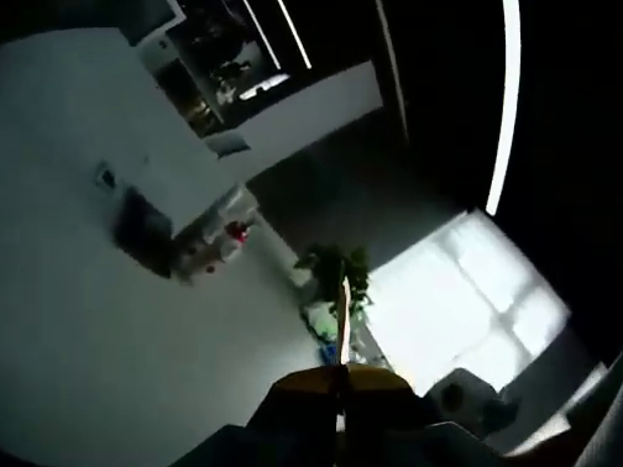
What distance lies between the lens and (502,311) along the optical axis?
1965mm

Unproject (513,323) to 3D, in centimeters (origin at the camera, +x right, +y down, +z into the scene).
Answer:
(191.9, 85.5, 185.5)

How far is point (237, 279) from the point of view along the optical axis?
2.149ft

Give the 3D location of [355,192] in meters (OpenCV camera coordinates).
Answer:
(0.561, -0.538, 3.335)

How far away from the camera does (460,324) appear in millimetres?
2089

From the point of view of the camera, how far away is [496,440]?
1309 mm

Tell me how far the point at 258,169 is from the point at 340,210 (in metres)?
1.147

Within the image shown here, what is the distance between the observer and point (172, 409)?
8.56 inches

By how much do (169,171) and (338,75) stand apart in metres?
2.722

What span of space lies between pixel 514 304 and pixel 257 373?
102.63 inches

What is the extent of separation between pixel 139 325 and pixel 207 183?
2.206ft

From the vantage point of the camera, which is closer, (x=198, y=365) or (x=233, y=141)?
(x=198, y=365)

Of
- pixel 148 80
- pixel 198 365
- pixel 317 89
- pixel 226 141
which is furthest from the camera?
pixel 317 89

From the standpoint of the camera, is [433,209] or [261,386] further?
[433,209]

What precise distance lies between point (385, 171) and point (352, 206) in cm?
72.8

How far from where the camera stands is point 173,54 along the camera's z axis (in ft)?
5.378

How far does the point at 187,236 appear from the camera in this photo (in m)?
0.414

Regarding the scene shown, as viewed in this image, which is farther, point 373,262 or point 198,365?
point 373,262

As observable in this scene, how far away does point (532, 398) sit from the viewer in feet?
4.491

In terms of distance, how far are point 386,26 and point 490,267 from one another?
2857 mm

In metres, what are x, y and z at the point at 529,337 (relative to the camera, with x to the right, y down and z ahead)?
(2.048, 0.989, 1.697)

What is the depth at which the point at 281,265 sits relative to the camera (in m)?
1.229

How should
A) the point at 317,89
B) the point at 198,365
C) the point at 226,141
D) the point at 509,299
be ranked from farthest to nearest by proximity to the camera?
the point at 317,89
the point at 509,299
the point at 226,141
the point at 198,365
